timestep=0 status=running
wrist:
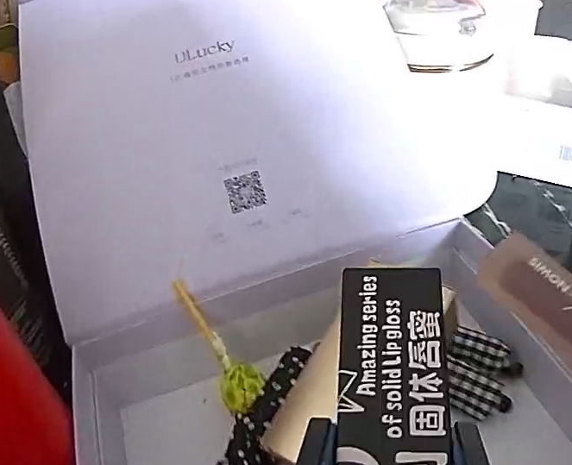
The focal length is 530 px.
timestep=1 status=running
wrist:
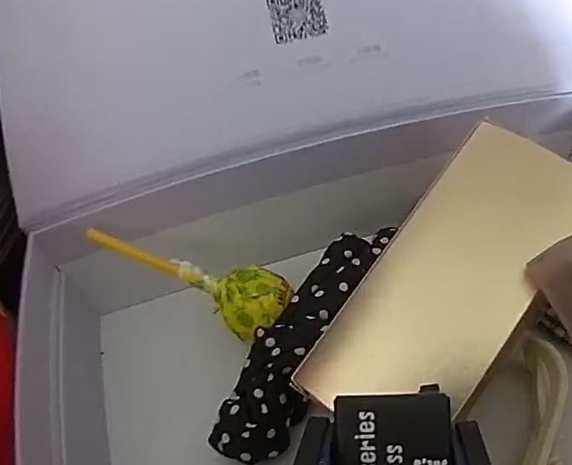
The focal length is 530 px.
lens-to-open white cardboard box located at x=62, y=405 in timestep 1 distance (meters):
0.15
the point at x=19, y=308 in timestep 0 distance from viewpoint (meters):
0.26
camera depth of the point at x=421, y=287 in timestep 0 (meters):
0.13
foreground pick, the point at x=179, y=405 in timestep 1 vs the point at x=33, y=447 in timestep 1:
point at x=33, y=447 in timestep 1
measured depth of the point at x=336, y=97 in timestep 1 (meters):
0.17
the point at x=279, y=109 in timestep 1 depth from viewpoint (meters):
0.17
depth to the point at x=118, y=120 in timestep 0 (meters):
0.28
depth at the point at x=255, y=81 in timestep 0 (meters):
0.29
